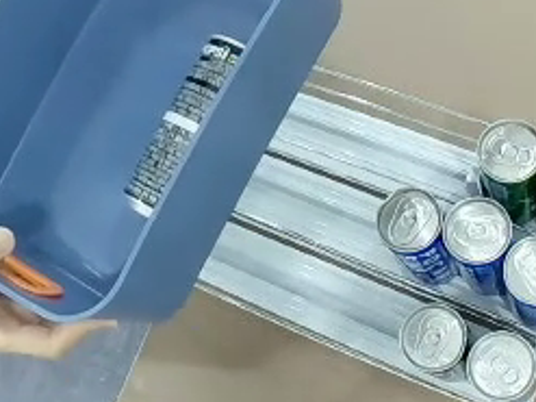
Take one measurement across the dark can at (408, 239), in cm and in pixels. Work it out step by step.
Real size ~ 4.1 cm
Opposite edges: (389, 245), (442, 231)
Size in the image = sqrt((442 - 389)**2 + (245 - 231)**2) = 55 px
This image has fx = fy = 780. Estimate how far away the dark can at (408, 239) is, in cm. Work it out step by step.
Depth = focal length * real size / size in the image = 780 * 4.1 / 55 = 58.1 cm
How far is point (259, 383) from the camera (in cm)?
73.4
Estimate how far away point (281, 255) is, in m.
0.751
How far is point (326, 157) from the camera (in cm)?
76.3
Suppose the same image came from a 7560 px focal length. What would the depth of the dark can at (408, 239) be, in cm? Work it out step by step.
Depth = focal length * real size / size in the image = 7560 * 4.1 / 55 = 563.6 cm
